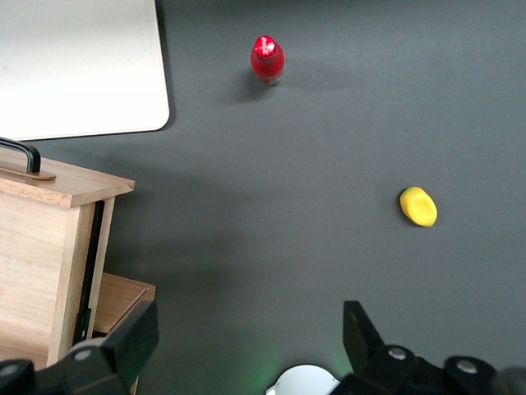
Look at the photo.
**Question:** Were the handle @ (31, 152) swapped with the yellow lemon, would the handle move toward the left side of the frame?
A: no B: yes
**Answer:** A

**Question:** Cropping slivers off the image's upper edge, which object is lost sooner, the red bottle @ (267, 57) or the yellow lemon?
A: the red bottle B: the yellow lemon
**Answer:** A

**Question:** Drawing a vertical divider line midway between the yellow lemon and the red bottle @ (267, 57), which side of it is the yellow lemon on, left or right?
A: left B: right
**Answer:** B

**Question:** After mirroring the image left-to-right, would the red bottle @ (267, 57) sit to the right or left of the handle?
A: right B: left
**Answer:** B

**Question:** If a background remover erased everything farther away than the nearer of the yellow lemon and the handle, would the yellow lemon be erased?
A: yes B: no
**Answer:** A

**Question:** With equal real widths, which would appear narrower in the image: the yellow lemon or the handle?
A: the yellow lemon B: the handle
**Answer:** A

